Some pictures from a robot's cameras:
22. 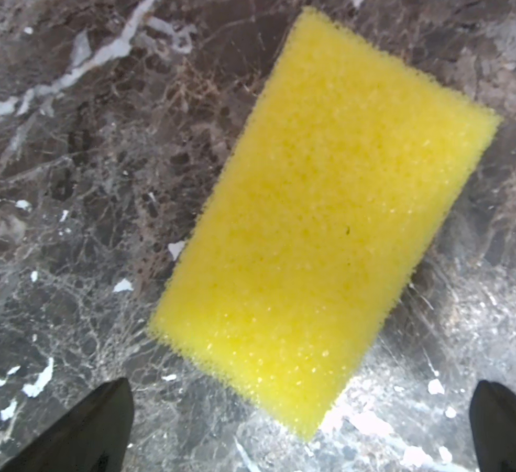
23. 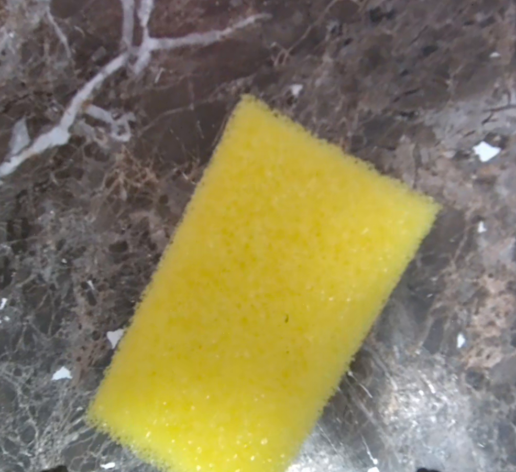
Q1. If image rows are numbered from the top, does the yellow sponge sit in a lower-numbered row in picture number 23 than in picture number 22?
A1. No

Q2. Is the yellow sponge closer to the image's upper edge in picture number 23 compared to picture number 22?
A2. No

